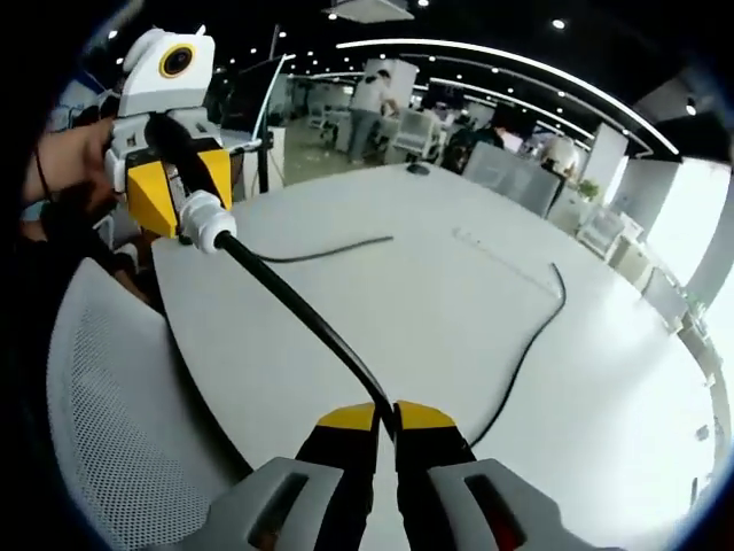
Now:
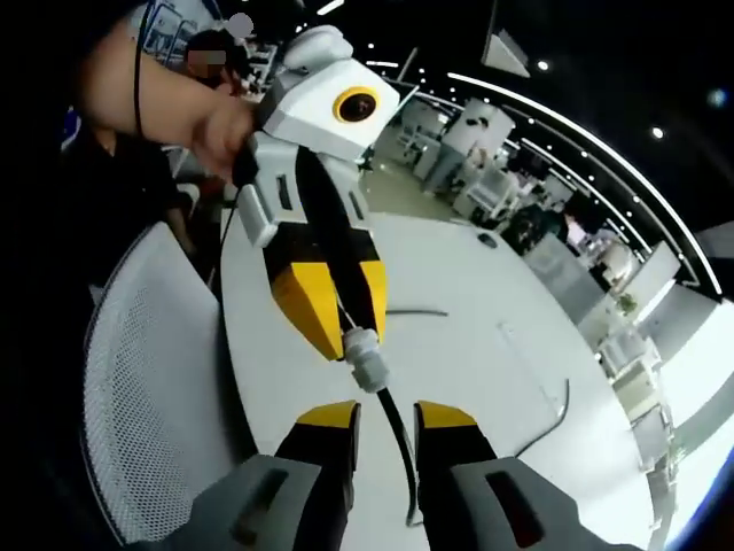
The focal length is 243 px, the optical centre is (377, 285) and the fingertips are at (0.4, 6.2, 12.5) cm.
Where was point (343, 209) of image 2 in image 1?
[185, 131]
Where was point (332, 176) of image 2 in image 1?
[178, 120]
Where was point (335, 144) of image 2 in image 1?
[174, 97]
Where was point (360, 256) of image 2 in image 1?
[196, 153]
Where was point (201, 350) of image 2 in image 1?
[156, 363]
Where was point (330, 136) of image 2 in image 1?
[168, 92]
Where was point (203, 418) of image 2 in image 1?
[171, 424]
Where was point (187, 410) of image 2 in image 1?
[152, 418]
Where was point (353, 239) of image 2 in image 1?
[194, 145]
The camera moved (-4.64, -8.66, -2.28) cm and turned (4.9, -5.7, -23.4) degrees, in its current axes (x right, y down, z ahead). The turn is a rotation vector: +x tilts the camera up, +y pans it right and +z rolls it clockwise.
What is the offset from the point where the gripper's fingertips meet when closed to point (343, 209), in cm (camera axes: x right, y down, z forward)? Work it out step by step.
In image 1: (185, 131)
Lens distortion: too large to triangulate
Depth by eye ≈ 14.2 cm
Right of the camera ≈ -2.1 cm
Down from the camera ≈ -4.6 cm
Offset = (right, down, depth) - fingertips = (-2.1, -4.6, 14.2) - (0.4, 6.2, 12.5) = (-2.5, -10.8, 1.7) cm
If I closed now, would that point be between the fingertips? no
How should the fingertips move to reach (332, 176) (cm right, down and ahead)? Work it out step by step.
In image 1: (178, 120)
Lens distortion: too large to triangulate
Depth by eye ≈ 14.5 cm
Right of the camera ≈ -3.0 cm
Down from the camera ≈ -7.1 cm
Offset = (right, down, depth) - fingertips = (-3.0, -7.1, 14.5) - (0.4, 6.2, 12.5) = (-3.4, -13.3, 2.0) cm
If I closed now, would that point be between the fingertips? no
